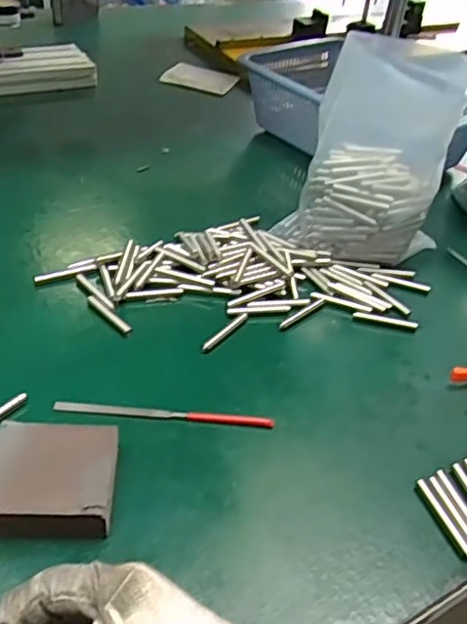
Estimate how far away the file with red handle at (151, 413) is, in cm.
45.7
